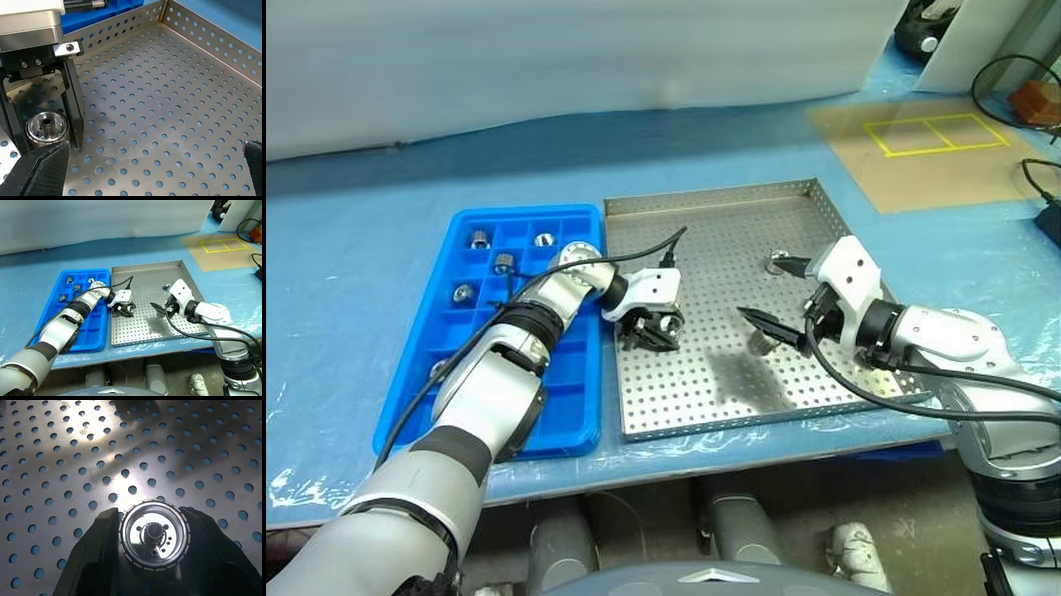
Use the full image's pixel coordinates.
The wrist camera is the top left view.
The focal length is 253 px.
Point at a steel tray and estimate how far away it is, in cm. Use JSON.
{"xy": [193, 134], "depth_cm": 26.2}
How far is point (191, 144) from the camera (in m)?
0.253
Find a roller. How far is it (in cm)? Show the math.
Location: (47, 128)
Endpoints: (26, 132), (68, 123)
Size in the image = √((68 - 26)² + (132 - 123)²) = 43 px
Actual size ≈ 3.5 cm
Depth = focal length · actual size / size in the image = 253 · 3.5 / 43 = 20.6 cm
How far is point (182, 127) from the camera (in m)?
0.266
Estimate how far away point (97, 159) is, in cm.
22.6
